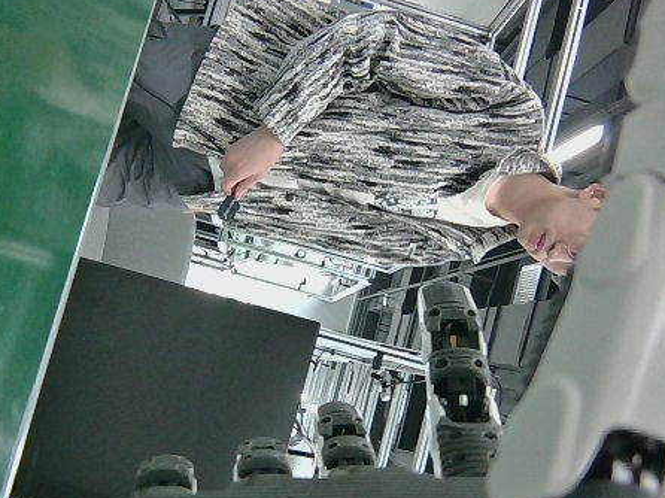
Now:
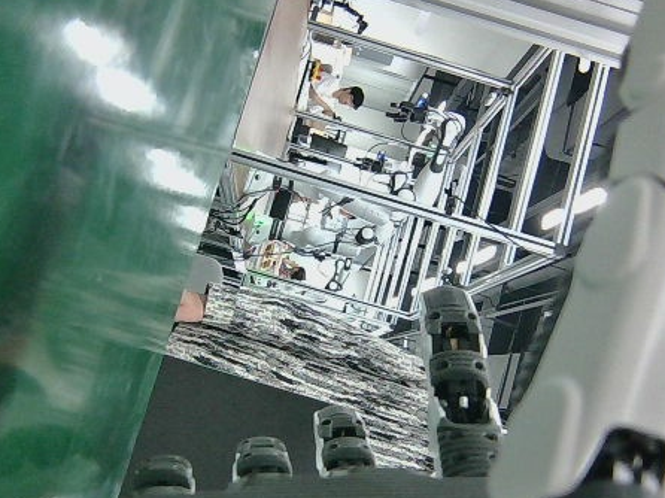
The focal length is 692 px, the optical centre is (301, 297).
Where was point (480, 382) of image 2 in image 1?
on the gripper
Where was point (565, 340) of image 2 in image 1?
on the gripper
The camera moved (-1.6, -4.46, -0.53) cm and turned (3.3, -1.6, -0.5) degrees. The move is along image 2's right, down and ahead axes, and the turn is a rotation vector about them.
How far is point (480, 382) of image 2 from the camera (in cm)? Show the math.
In image 1: it moves with the camera, so can't triangulate
Estimated depth ≈ 21.7 cm
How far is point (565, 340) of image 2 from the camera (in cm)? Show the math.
In image 1: it moves with the camera, so can't triangulate
Estimated depth ≈ 8.2 cm
